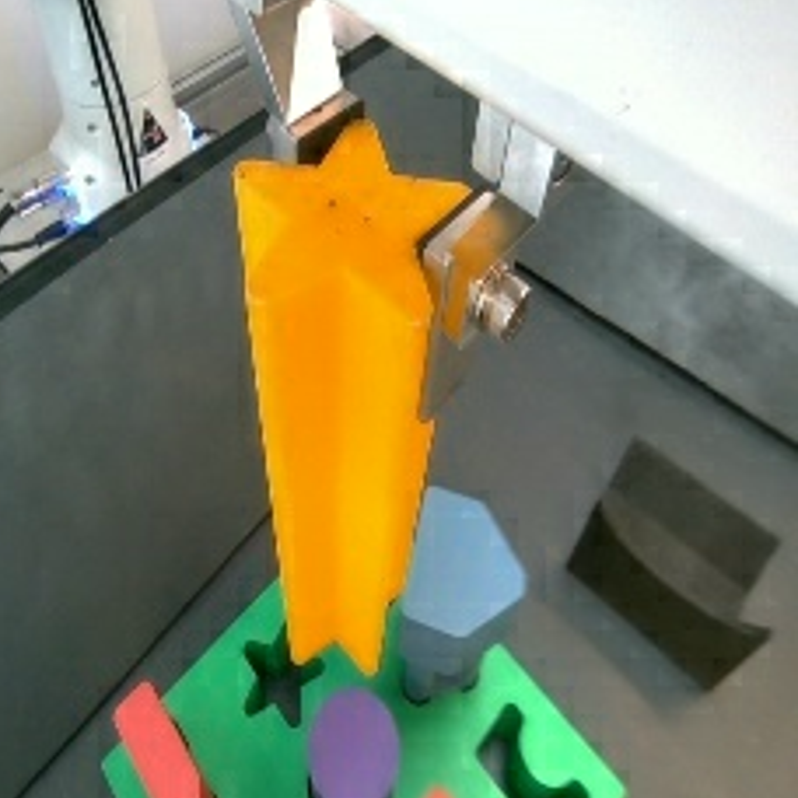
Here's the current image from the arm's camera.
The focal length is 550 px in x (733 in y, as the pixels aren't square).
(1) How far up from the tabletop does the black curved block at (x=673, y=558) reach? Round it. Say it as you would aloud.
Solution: six centimetres
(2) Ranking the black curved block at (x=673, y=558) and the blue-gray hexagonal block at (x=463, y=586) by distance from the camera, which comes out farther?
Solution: the black curved block
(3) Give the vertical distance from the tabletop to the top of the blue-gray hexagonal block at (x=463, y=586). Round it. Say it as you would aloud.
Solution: fifteen centimetres
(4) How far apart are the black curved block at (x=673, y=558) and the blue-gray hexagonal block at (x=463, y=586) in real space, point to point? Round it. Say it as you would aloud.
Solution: twenty-seven centimetres
